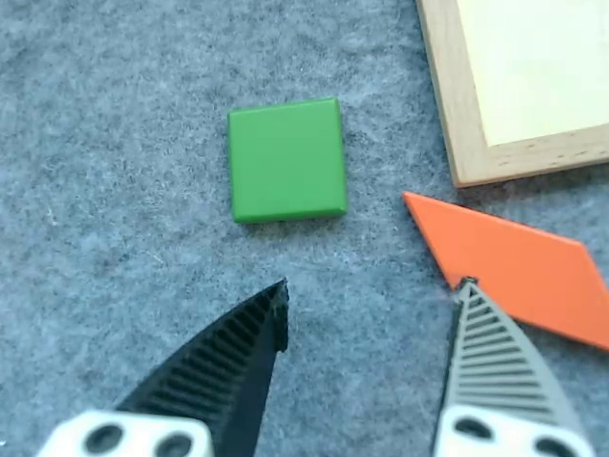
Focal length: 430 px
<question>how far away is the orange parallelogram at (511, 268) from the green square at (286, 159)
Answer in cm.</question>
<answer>roughly 6.9 cm</answer>
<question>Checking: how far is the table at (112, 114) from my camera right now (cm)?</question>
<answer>Its depth is about 14.8 cm.</answer>
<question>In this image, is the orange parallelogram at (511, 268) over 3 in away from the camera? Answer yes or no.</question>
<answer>yes</answer>
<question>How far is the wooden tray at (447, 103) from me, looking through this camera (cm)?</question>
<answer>About 12.5 cm from the camera.</answer>
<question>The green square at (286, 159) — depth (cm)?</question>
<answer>About 12.9 cm from the camera.</answer>
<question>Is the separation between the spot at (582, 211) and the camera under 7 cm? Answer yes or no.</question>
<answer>no</answer>
